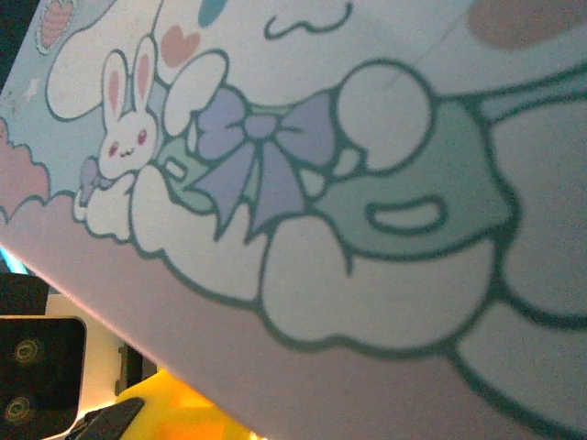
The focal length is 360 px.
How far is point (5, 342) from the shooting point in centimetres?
11.7

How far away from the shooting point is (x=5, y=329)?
117 mm

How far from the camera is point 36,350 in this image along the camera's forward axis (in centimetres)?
12.3
